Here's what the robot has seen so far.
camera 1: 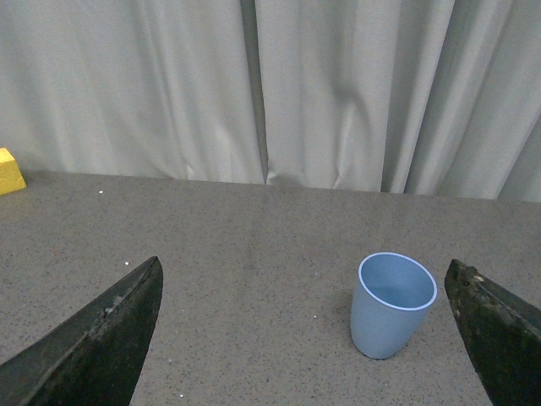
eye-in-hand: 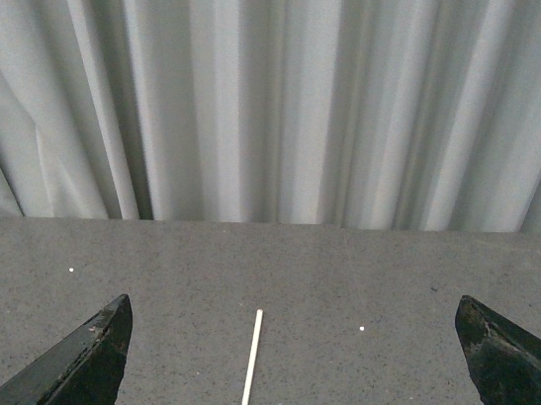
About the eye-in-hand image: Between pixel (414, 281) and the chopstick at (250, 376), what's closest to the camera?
chopstick at (250, 376)
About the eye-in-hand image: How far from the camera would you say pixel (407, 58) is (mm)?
564
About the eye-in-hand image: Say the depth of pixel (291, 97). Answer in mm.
625
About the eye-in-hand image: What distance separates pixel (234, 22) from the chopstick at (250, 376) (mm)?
450
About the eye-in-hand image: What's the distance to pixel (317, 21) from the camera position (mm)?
550
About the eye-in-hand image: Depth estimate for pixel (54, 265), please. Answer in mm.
562
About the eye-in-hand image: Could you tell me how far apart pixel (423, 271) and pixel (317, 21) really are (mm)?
387
